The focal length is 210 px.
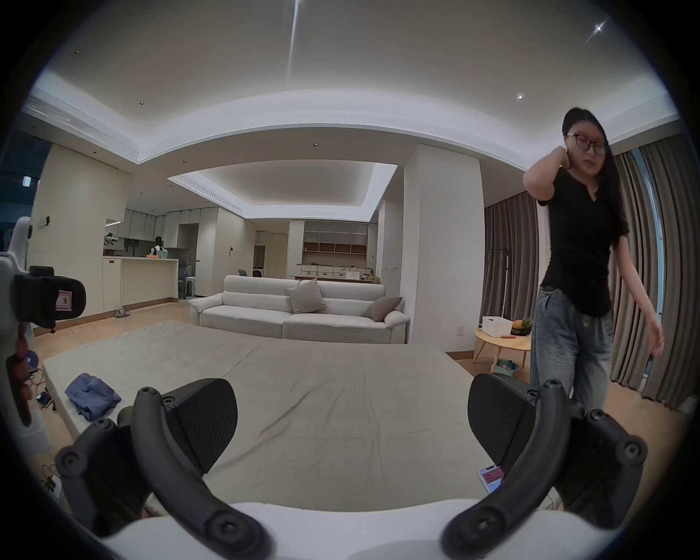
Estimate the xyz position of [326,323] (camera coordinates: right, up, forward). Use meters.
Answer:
(-0.241, -0.456, 2.152)

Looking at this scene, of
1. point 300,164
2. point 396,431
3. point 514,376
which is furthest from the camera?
point 300,164

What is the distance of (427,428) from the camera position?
19.08 inches

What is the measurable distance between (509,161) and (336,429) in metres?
3.096

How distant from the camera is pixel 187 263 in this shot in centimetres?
478.5

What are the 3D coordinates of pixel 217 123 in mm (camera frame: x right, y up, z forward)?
(-1565, 1863, 1659)

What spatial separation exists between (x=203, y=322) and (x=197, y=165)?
227.5cm

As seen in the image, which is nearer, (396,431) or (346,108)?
(396,431)

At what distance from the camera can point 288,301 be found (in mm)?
2637

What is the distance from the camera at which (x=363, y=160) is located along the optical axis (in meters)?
2.421

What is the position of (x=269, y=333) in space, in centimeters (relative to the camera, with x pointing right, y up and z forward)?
(-87.9, -58.2, 212.4)

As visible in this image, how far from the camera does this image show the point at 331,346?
3.849 feet

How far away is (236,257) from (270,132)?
476.1 cm

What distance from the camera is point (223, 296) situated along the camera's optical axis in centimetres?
264.1

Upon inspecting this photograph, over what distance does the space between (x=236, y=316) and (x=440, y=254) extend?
2.342 metres

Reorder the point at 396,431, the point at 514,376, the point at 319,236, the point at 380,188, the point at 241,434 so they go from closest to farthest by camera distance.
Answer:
the point at 241,434 < the point at 396,431 < the point at 514,376 < the point at 380,188 < the point at 319,236

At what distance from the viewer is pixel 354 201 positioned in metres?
4.897

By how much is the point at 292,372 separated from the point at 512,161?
3.149m

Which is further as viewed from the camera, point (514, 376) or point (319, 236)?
point (319, 236)

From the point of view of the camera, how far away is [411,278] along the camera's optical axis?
2.134 m

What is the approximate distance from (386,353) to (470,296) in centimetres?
141.1

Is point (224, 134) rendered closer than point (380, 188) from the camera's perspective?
Yes

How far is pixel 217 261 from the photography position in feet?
15.407
